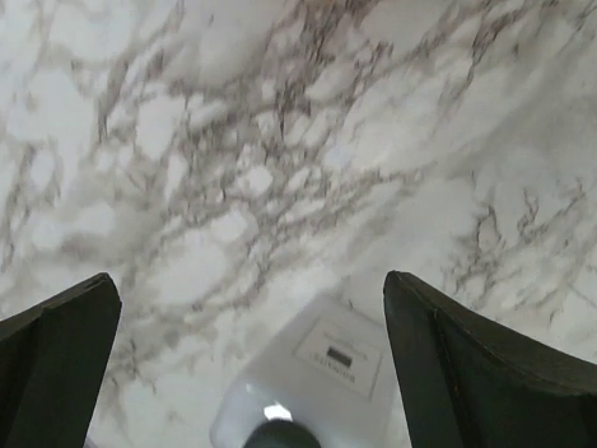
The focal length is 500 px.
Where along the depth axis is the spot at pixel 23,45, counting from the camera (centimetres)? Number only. 43.2
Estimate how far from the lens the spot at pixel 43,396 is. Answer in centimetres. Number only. 9.7
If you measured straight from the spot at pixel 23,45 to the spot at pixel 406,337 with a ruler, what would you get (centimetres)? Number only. 45.2
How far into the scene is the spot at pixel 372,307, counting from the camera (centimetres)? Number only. 37.4
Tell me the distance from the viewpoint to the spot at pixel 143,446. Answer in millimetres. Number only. 440
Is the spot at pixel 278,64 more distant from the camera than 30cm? Yes
